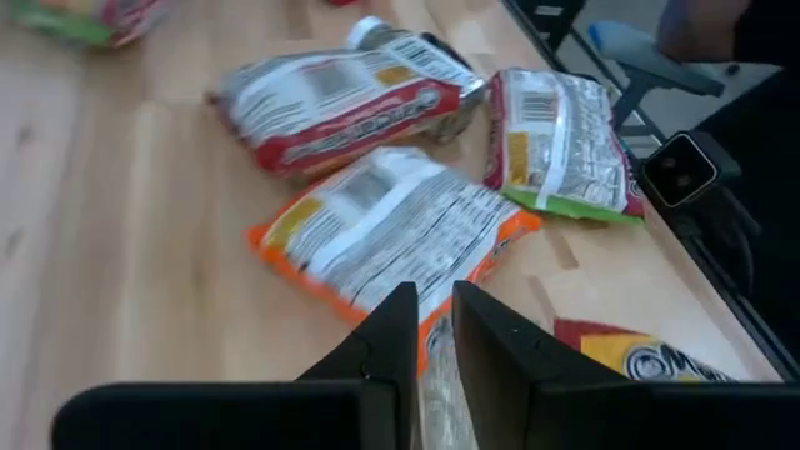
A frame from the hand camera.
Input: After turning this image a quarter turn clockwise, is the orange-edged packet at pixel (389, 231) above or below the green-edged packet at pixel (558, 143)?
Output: Above
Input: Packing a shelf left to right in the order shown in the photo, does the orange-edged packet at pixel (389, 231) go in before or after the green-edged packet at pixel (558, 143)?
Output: Before
